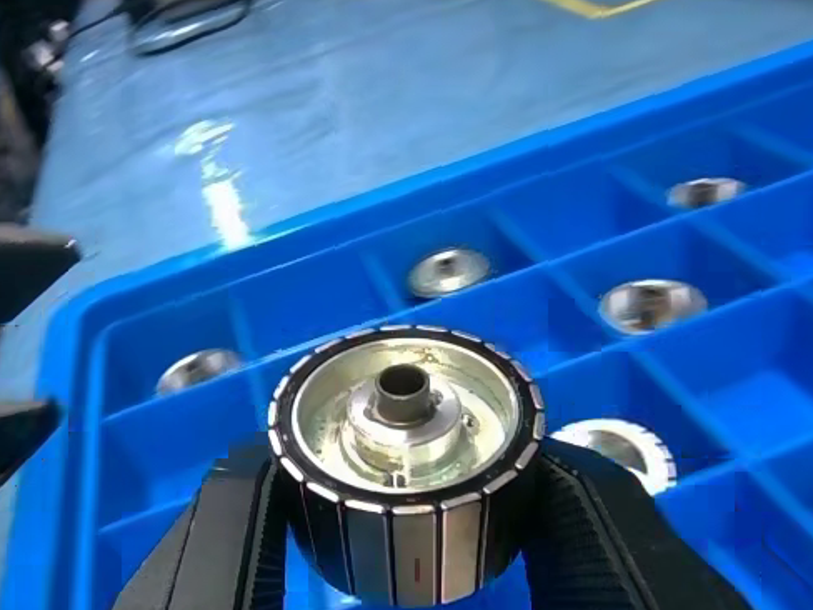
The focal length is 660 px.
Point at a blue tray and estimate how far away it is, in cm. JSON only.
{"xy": [752, 390], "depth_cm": 20.4}
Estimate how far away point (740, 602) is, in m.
0.06
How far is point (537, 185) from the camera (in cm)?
24.3
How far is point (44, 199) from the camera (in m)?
0.54
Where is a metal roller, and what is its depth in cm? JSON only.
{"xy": [407, 429], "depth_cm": 8.4}
